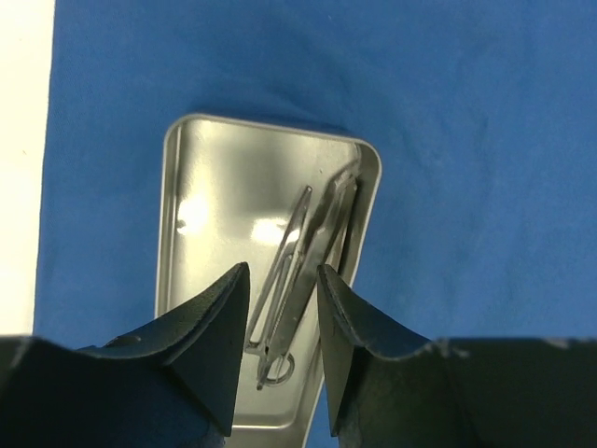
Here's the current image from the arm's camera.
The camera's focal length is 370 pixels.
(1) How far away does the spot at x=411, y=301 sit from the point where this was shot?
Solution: 21.4 cm
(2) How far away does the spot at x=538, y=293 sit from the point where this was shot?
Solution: 22.2 cm
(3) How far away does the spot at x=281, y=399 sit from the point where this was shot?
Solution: 23.3 cm
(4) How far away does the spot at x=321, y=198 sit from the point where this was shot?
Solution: 18.0 cm
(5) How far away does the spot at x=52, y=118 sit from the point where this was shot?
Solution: 15.4 cm
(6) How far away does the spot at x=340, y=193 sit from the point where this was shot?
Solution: 18.0 cm
